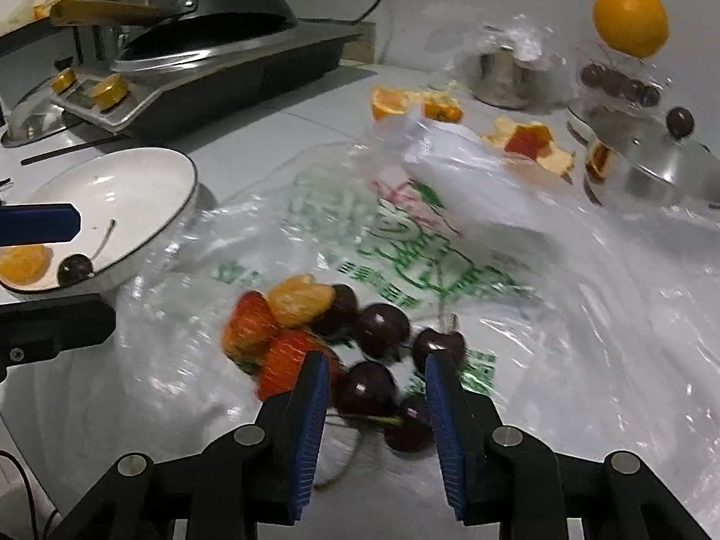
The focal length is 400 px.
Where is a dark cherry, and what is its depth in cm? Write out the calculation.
Location: (380, 328)
Edges: (356, 318), (403, 342)
Size in the image = √((403 − 356)² + (342 − 318)²) = 53 px
Real size ≈ 2.6 cm
Depth = focal length × real size / size in the image = 400 × 2.6 / 53 = 19.6 cm
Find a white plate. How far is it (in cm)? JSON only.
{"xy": [140, 188], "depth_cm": 30.1}
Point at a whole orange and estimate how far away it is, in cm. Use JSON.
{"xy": [631, 19], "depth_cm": 30.7}
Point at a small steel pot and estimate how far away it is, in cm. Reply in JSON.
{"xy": [648, 159], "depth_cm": 26.4}
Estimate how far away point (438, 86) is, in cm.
54.7
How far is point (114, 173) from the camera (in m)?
0.305
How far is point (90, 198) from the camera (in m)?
0.289
